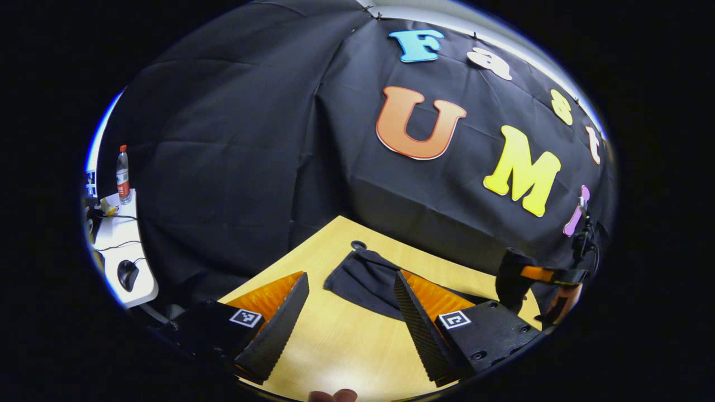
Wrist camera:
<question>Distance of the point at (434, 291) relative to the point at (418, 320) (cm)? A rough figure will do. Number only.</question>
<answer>3</answer>
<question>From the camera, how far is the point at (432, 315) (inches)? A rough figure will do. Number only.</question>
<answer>3</answer>
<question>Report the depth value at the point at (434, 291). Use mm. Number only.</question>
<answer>102</answer>
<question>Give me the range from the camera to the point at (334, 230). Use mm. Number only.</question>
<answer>585</answer>
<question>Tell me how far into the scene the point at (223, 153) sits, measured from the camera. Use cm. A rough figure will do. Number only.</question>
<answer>48</answer>
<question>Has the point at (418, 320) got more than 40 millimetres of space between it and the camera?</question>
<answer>Yep.</answer>
